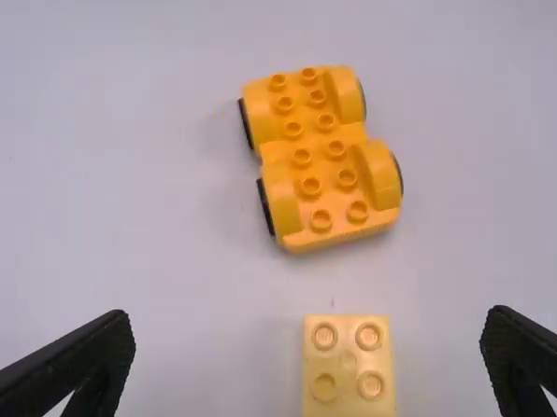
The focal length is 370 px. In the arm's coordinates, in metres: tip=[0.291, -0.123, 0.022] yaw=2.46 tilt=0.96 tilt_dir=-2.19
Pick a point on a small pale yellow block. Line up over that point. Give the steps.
Small pale yellow block: pixel (349, 366)
Going straight down, the gripper lands at: (318, 347)
Offset right in the picture: about 0.011 m
Offset up in the picture: about -0.007 m
Picture right, in the arm's axes = (cos(yaw), sin(yaw)) = (cos(2.46), sin(2.46)) = (-0.777, 0.630)
Picture up, in the arm's axes = (-sin(yaw), cos(yaw)) = (-0.630, -0.777)
Move = offset right * picture right + offset up * picture up = 0.011 * (-0.777, 0.630) + (-0.007) * (-0.630, -0.777) = (-0.004, 0.012) m
Goal = tip + move = (0.291, -0.123) + (-0.004, 0.012) = (0.287, -0.111) m
Length of the move = sqrt((-0.004)^2 + 0.012^2) = 0.013 m
Lined up before the move (within 0.02 m)? 0.013 < 0.02, so yes
